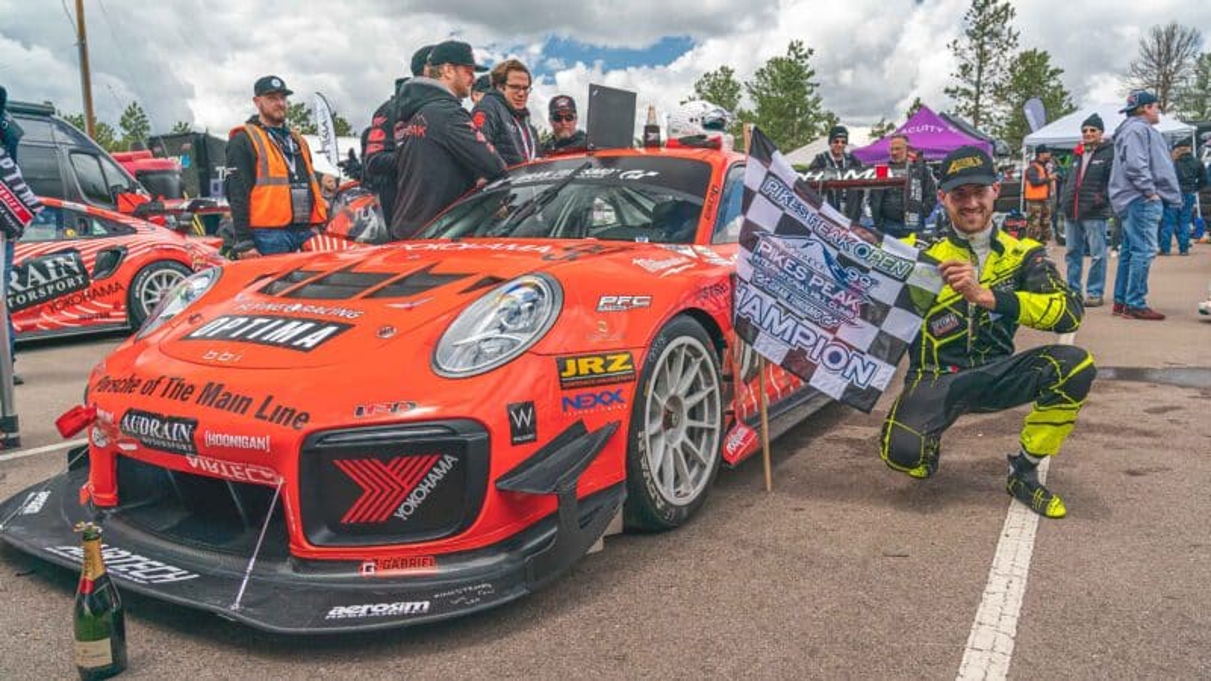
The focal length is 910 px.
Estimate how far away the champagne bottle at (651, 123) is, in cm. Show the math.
Edge pixels: (652, 104), (651, 147)
True size ~ 21.9 cm
Size in the image = sqrt((652 - 651)**2 + (147 - 104)**2) = 43 px
Distance = focal length * true size / size in the image = 910 * 21.9 / 43 = 463.5 cm
